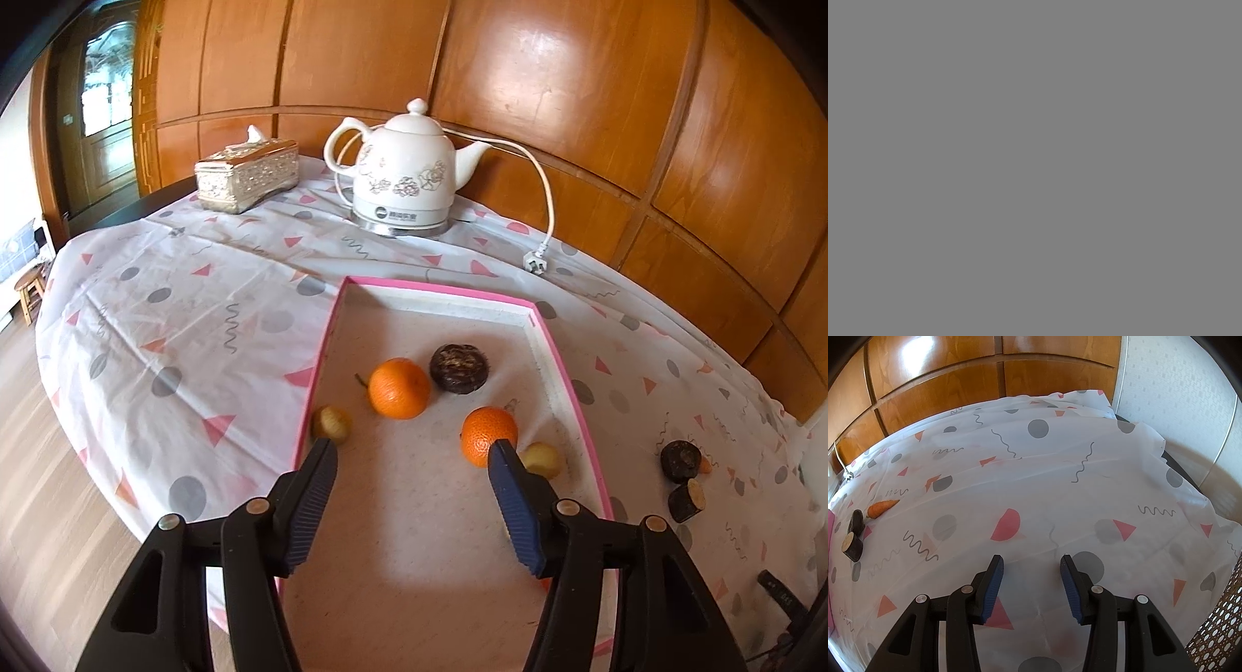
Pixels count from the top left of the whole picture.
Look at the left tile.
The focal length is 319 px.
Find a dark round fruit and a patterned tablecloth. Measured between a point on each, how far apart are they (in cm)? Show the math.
Dark round fruit: at (460, 368), depth ~ 22.7 cm
Patterned tablecloth: at (170, 320), depth ~ 24.5 cm
Offset across the image ~ 27.4 cm
Depth offset = 24.5 - 22.7 = 1.8 cm
Distance = sqrt(offset across the image**2 + depth offset**2) = sqrt(27.4**2 + 1.8**2) = 27.5 cm
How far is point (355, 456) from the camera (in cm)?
19.1
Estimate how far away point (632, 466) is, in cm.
22.0
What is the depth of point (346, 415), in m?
0.186
